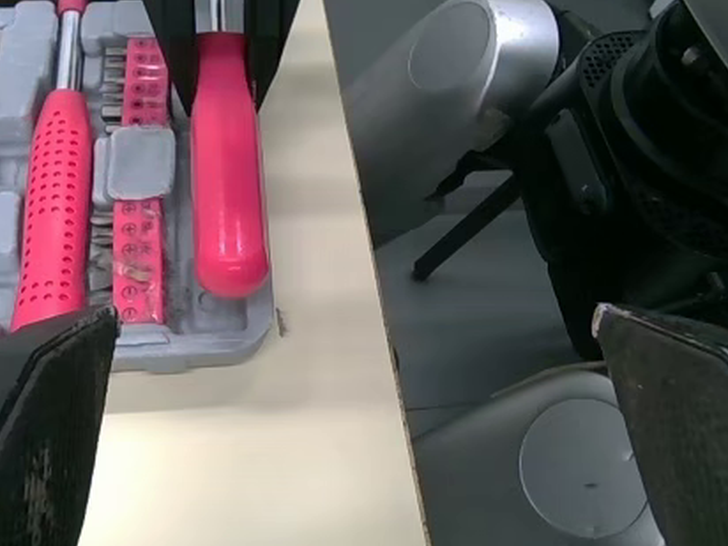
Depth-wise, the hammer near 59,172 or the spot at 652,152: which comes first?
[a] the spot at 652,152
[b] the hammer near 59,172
b
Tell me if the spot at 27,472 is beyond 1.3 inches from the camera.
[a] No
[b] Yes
b
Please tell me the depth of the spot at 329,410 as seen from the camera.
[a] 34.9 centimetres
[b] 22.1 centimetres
b
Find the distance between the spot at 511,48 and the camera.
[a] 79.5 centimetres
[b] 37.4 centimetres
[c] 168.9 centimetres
b
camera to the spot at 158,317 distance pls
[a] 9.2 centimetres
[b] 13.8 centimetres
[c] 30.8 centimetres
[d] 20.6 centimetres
d
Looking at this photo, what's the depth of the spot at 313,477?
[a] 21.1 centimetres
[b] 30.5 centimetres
a
